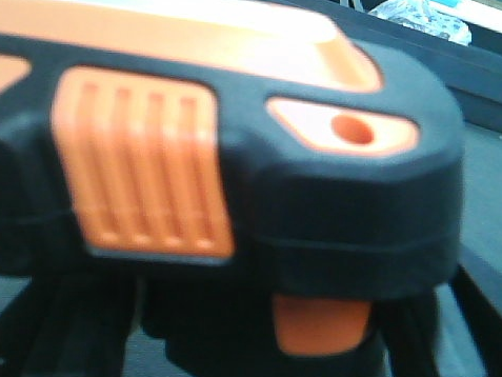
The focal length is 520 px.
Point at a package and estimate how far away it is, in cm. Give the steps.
Position in the image: (413, 13)
Opposite edges: (384, 2), (468, 29)
Apparent size = √((468 - 384)² + (29 - 2)²) = 88 px
Real size ≈ 24.3 cm
Distance from the camera = focal length · real size / apparent size = 520 · 24.3 / 88 = 143.6 cm
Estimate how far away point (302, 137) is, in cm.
6.3
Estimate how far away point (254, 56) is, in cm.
7.4
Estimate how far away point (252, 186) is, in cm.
6.2
